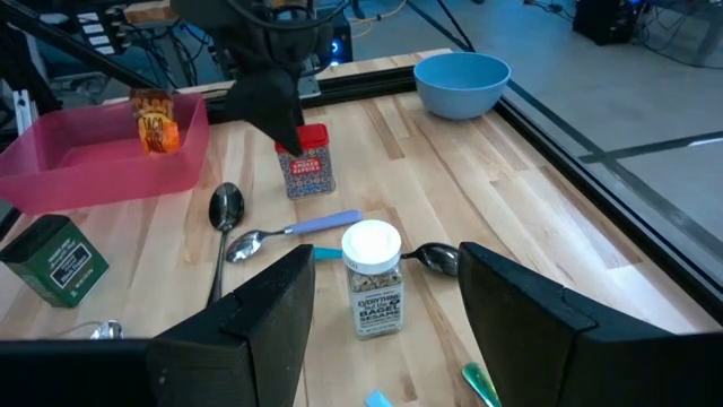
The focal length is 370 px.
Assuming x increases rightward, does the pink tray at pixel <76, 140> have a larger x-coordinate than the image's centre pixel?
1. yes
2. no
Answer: 2
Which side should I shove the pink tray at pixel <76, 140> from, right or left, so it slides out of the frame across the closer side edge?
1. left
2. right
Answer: 2
